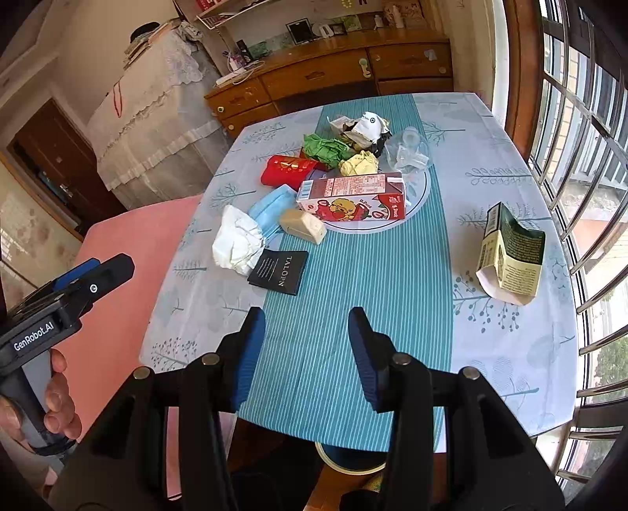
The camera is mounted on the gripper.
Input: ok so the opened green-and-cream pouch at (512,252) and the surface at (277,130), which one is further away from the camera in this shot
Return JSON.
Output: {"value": "surface at (277,130)"}
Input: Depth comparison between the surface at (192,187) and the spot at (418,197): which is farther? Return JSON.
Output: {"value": "surface at (192,187)"}
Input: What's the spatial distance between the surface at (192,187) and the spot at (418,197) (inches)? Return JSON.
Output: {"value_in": 61.9}
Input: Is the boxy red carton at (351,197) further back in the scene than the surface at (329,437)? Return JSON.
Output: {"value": true}
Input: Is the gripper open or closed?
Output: Open
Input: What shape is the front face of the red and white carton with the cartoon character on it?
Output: Rectangular
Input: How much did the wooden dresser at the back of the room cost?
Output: Can't tell from the photo
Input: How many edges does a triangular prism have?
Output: Nine edges
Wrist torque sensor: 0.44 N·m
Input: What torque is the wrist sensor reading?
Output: The wrist torque sensor reads 0.44 N·m.
